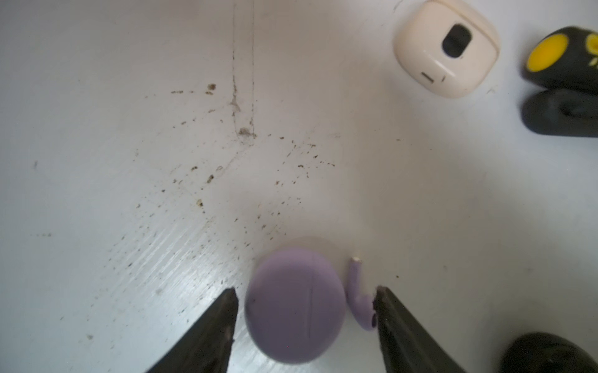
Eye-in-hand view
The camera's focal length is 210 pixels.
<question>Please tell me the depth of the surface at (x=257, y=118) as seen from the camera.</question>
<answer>About 122mm.</answer>
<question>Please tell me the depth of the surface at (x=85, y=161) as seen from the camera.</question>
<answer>About 111mm.</answer>
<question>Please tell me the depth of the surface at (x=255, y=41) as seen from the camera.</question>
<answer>About 127mm.</answer>
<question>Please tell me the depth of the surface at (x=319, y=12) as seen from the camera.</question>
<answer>About 132mm.</answer>
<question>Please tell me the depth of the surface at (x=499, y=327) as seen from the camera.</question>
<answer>About 120mm.</answer>
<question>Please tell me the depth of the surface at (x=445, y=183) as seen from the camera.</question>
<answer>About 127mm.</answer>
